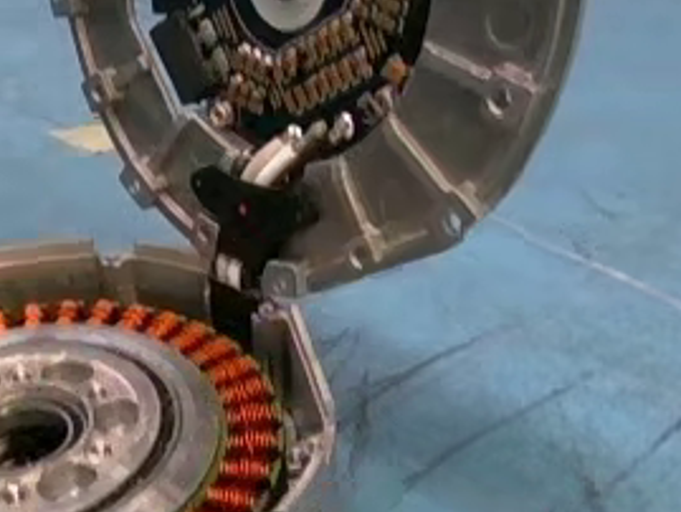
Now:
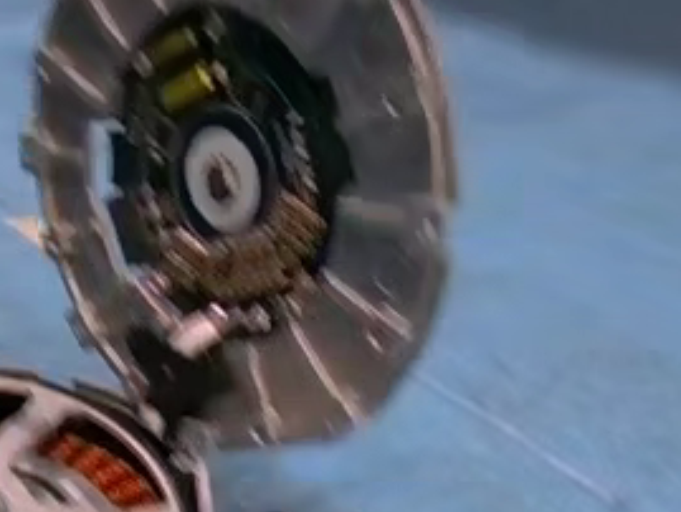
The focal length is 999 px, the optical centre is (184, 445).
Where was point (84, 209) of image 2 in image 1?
[128, 46]
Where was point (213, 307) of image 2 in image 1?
[290, 130]
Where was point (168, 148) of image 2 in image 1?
out of view
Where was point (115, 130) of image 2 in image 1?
out of view
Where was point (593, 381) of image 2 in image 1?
out of view
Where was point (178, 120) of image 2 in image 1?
out of view
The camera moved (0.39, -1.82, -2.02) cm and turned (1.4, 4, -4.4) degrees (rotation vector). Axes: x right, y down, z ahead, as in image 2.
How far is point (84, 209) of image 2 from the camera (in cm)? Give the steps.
Match in image 1: (128, 46)
Lens distortion: small
With the camera's turn undone = (128, 46) rotated by (-1.4, -4, 4.4) degrees = (88, 66)
Disparity in y = 66 - 209 = -143 px
Pixels from centre = 66 - 445 = -379 px
Depth = (focal length × move down - pixels from centre × move ahead) / disparity = (999 × (-1.82) - (-379) × (-2.02)) / (-143) = (-1818.18 - 765.58) / (-143) = -2583.76 / (-143) = 18.1 cm
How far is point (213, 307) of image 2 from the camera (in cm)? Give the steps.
Match in image 1: (290, 130)
Lens distortion: small
With the camera's turn undone = (290, 130) rotated by (-1.4, -4, 4.4) degrees = (242, 165)
Disparity in y = 165 - 307 = -142 px
Pixels from centre = 165 - 445 = -280 px
Depth = (focal length × move down - pixels from centre × move ahead) / disparity = (999 × (-1.82) - (-280) × (-2.02)) / (-142) = (-1818.18 - 565.6) / (-142) = -2383.78 / (-142) = 16.8 cm
